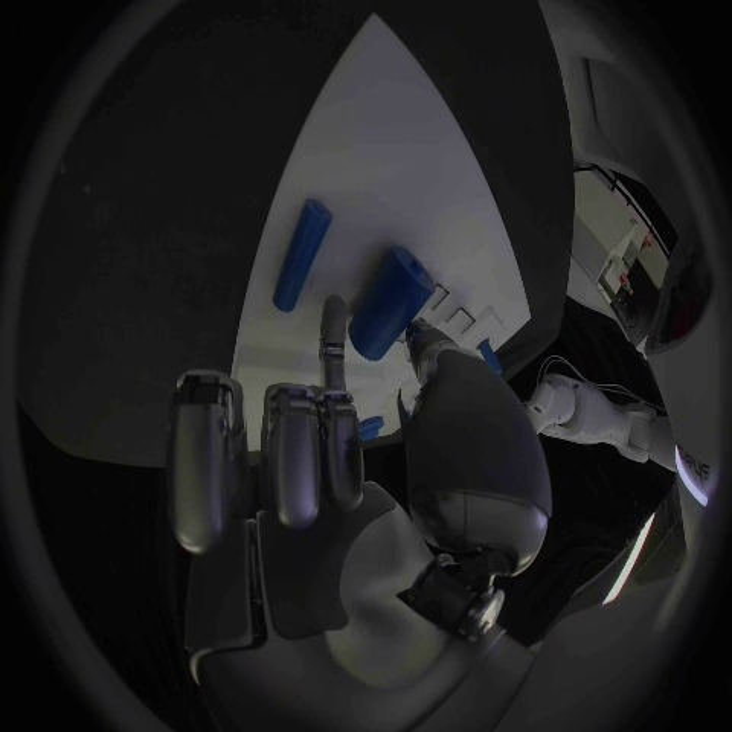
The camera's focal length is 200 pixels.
Prompt: Between the thick cylinder seen at [389, 302] and the thin cylinder seen at [304, 253], which is at greater depth?
Response: the thick cylinder

Prompt: So how long's the thin cylinder seen at [304, 253]?
Response: 5.2 cm

